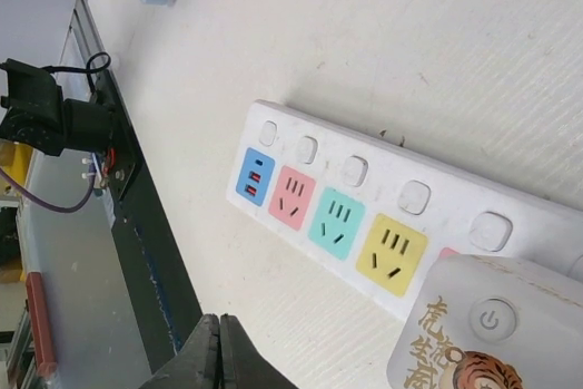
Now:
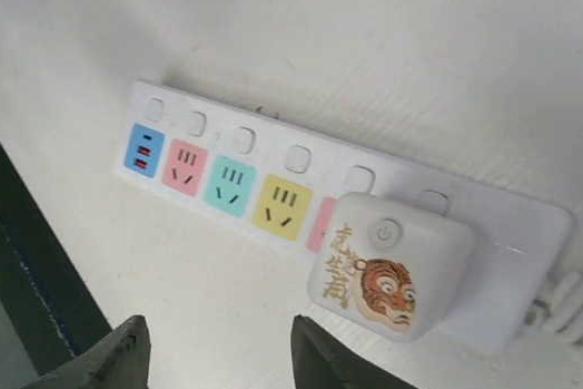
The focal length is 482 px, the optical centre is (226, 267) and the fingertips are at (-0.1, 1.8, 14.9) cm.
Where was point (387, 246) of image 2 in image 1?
[492, 337]
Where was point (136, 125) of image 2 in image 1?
[249, 149]
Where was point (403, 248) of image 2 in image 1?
[515, 344]
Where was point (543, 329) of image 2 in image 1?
out of view
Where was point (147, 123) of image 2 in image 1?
[259, 147]
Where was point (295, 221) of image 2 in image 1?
[404, 273]
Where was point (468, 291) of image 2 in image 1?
out of view
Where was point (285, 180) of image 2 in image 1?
[397, 221]
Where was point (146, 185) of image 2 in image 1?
[254, 213]
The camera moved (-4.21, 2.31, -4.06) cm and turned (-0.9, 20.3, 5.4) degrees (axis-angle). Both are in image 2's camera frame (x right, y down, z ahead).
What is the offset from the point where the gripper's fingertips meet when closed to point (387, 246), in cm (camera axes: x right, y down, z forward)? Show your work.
Same point in image 1: (492, 337)
Lens distortion: small
With the camera's turn undone = (492, 337) rotated by (0.9, -20.3, -5.4) degrees = (303, 307)
Disparity in x = 303 - 387 = -84 px
Pixels from centre = 303 - 226 = 77 px
Depth = (focal length * move right - pixels from centre * move ahead) / disparity = (482 * (-4.21) - 77 * (-4.06)) / (-84) = (-2029.22 - (-312.62)) / (-84) = -1716.6 / (-84) = 20.4 cm
Right of the camera = (x - centre x) * depth / focal length = (387 - 226) * 20.4 / 482 = 6.8 cm
Down from the camera = (y - centre y) * depth / focal length = (246 - 267) * 20.4 / 482 = -0.9 cm
Offset = (right, down, depth) - fingertips = (6.8, -0.9, 20.4) - (-0.1, 1.8, 14.9) = (6.9, -2.7, 5.5) cm
If I closed now, would that point be between the fingertips? no
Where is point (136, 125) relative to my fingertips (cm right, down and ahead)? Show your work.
Same point in image 1: (249, 149)
Lens distortion: small
With the camera's turn undone = (249, 149) rotated by (0.9, -20.3, -5.4) degrees = (61, 141)
Disparity in x = 61 - 136 = -75 px
Pixels from centre = 61 - 226 = -165 px
Depth = (focal length * move right - pixels from centre * move ahead) / disparity = (482 * (-4.21) - (-165) * (-4.06)) / (-75) = (-2029.22 - 669.9) / (-75) = -2699.12 / (-75) = 36.0 cm
Right of the camera = (x - centre x) * depth / focal length = (136 - 226) * 36.0 / 482 = -6.7 cm
Down from the camera = (y - centre y) * depth / focal length = (125 - 267) * 36.0 / 482 = -10.6 cm
Offset = (right, down, depth) - fingertips = (-6.7, -10.6, 36.0) - (-0.1, 1.8, 14.9) = (-6.6, -12.4, 21.1) cm
If I closed now, would that point be between the fingertips? no
